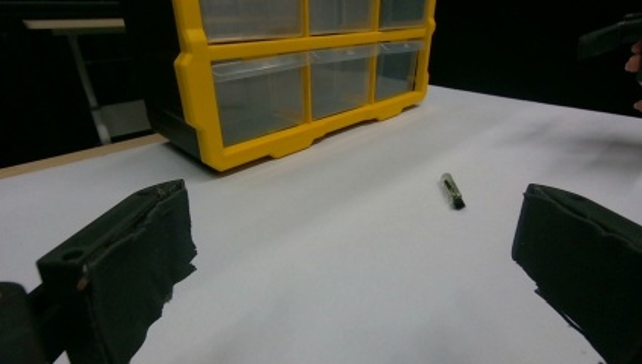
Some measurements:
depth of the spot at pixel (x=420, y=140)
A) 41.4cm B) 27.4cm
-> A)
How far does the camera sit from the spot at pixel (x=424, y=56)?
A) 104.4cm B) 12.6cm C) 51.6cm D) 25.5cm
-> C)
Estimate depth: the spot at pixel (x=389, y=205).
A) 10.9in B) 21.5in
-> A)
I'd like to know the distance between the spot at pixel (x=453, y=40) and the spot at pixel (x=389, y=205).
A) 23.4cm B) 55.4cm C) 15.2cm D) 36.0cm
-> B)
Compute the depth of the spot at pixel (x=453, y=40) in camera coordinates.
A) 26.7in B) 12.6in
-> A)
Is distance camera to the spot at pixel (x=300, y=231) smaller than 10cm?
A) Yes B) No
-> B)
